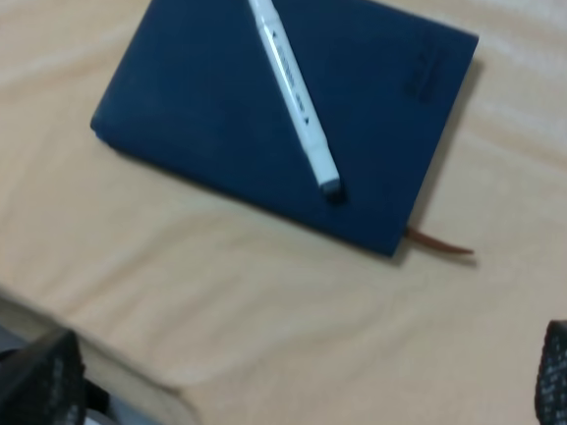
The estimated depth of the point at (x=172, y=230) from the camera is 0.38 m.
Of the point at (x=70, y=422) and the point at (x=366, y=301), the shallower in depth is the point at (x=70, y=422).
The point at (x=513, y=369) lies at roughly 0.36 m from the camera.
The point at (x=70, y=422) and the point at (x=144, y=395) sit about 0.27 m from each other.
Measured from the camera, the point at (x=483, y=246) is 0.37 m away.
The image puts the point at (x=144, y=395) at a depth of 0.37 m.
